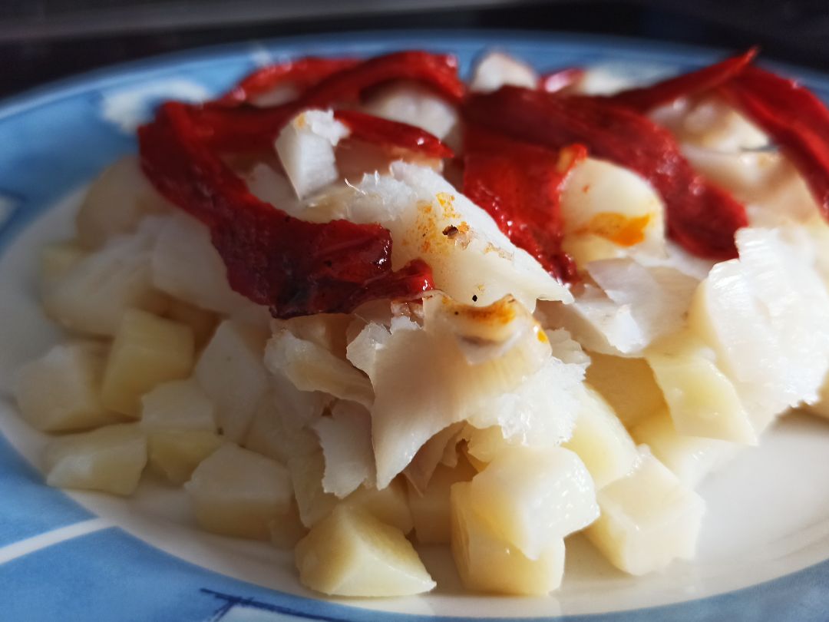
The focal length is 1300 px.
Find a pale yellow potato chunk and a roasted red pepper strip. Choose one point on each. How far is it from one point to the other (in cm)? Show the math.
Pale yellow potato chunk: at (360, 558), depth: about 21.0 cm
Roasted red pepper strip: at (270, 232), depth: about 23.8 cm
Offset in the image plane: about 5.7 cm
Depth offset = 23.8 - 21.0 = 2.8 cm
Straight-line distance = sqrt(offset in the image plane^2 + depth offset^2) = sqrt(5.7^2 + 2.8^2) = 6.4 cm
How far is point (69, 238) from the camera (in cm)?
30.5
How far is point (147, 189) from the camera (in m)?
0.28
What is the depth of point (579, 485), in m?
0.21
